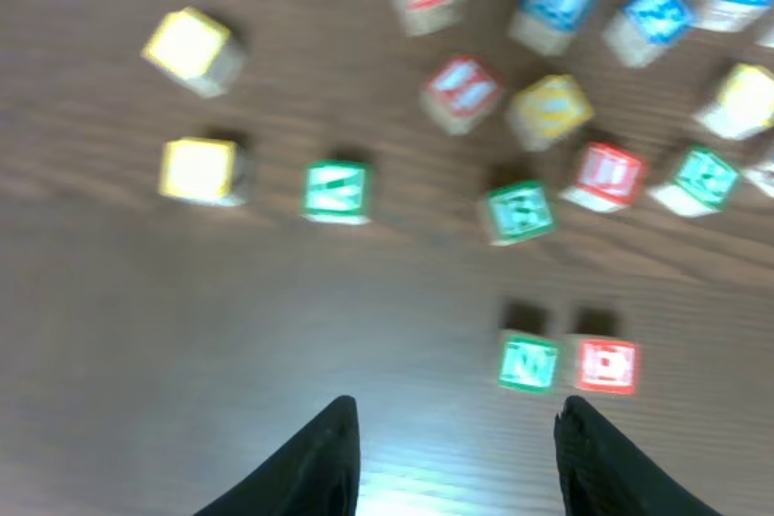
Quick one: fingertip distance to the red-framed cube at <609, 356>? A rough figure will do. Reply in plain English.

194 millimetres away.

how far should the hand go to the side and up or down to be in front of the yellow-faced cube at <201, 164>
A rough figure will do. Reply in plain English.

Approximately 139 millimetres to the left and 7 millimetres up.

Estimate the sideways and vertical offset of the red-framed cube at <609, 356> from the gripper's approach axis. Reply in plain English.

The sideways and vertical offset from the gripper's axis to the red-framed cube at <609, 356> is 89 millimetres to the right and 95 millimetres down.

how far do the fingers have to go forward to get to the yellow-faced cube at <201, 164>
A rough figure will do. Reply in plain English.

Something like 179 millimetres.

